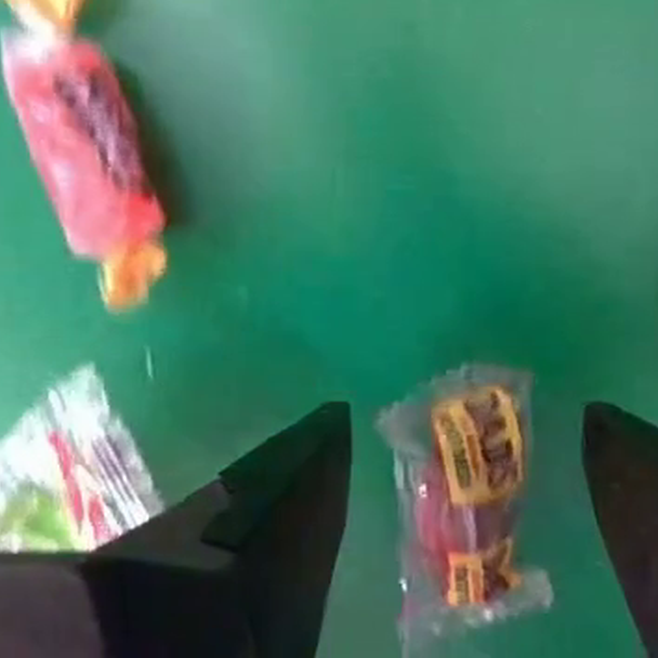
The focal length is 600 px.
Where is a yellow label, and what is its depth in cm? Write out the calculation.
Position in the image: (476, 419)
Opposite edges: (469, 394), (494, 499)
Span in the image = √((494 − 469)² + (499 − 394)²) = 108 px
Actual span ≈ 2.0 cm
Distance from the camera = focal length × actual span / span in the image = 600 × 2.0 / 108 = 11.1 cm
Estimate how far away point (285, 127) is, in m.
0.104
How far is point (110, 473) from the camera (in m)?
0.119
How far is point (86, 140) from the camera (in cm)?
9.3
